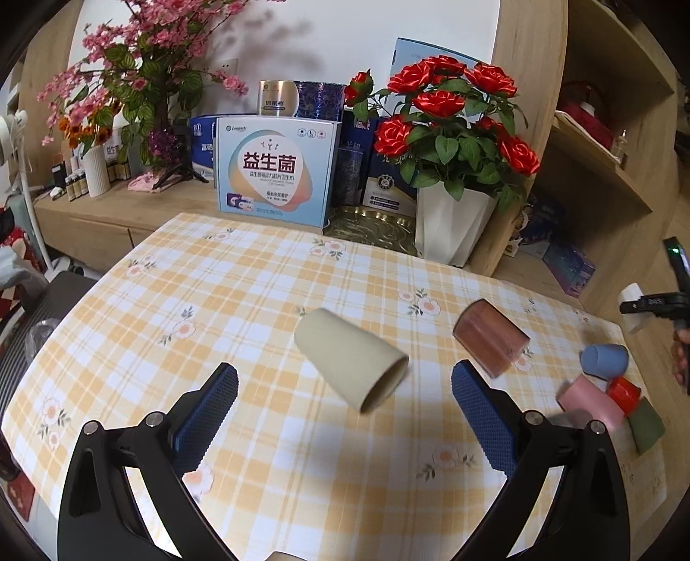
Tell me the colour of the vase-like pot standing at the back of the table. The pot is white.
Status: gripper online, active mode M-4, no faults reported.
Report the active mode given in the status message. M-4
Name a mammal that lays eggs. The platypus is a mammal that lays eggs.
Say which is nearer to the lens: the spot at pixel <339, 248> or the spot at pixel <485, 303>. It looks like the spot at pixel <485, 303> is nearer.
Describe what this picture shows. A two-jawed gripper reaches over a table with a checked floral cloth, where several coloured cups lie on their sides in front of artificial-looking flowers, boxes and wooden shelves.
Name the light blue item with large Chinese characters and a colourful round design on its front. A product box
please estimate depth for the brown translucent cup at <490, 337>
(Unit: cm) I'd say 28.5 cm.
What's the z-distance of the beige cup at <349, 358> from the camera, in cm? The camera is 22.4 cm from the beige cup at <349, 358>.
